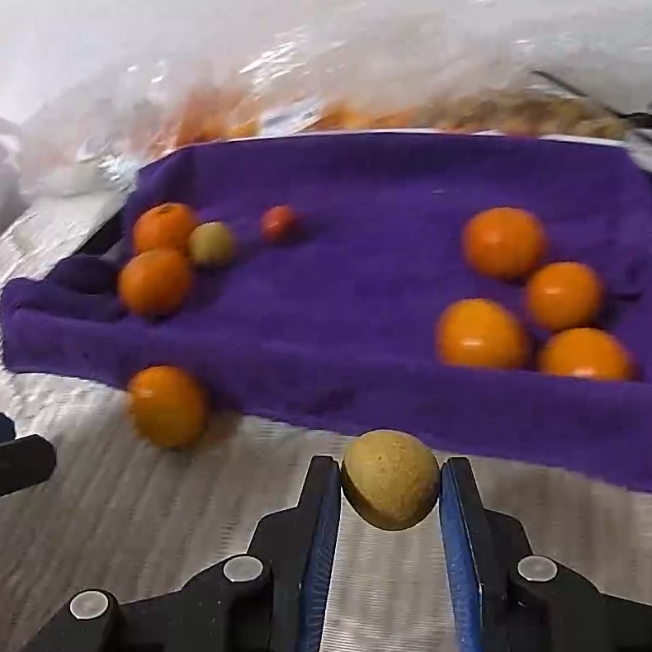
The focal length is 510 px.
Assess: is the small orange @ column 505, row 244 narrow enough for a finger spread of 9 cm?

yes

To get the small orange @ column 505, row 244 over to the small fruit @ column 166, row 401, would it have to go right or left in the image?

left

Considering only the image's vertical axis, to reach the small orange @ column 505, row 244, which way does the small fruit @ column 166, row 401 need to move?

up

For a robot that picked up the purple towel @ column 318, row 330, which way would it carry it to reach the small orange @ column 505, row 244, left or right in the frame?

right

